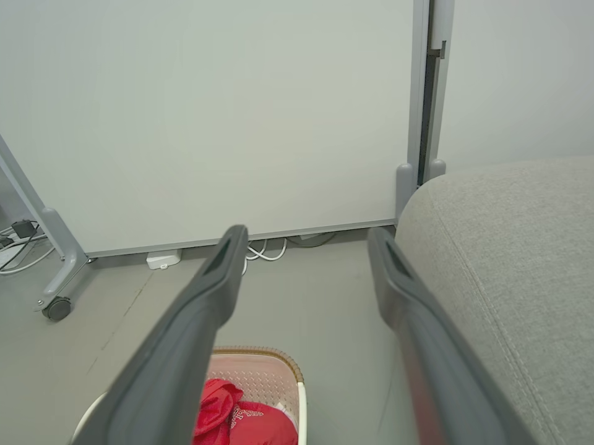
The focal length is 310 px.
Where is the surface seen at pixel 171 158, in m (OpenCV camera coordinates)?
(-0.306, -0.156, 0.743)

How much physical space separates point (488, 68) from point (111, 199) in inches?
37.61

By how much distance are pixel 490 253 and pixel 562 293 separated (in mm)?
74

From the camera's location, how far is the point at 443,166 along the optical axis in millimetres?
731

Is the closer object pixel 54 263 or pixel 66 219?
pixel 66 219

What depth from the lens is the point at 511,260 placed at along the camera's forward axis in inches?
11.04

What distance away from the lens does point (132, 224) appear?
0.860 m

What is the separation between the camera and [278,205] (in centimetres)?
81.2

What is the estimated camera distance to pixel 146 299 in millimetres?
831

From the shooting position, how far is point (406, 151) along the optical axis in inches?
28.20

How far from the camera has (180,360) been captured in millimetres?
65

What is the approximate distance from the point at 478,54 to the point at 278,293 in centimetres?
70.2

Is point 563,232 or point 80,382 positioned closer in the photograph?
point 563,232

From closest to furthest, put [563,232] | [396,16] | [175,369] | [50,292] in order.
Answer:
[175,369]
[563,232]
[396,16]
[50,292]

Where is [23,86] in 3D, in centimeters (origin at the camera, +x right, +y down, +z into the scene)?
(-60.1, -29.8, 65.5)

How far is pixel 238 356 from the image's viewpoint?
1.573 feet

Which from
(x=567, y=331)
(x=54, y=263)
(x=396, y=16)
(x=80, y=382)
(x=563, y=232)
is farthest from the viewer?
(x=54, y=263)

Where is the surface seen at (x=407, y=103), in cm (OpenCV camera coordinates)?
(24.4, -26.4, 65.4)

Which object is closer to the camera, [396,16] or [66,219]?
[396,16]

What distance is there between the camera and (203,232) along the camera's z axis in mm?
869

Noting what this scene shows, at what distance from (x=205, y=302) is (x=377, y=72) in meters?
0.667

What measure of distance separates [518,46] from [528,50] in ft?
0.089

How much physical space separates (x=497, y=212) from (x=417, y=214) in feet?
0.371
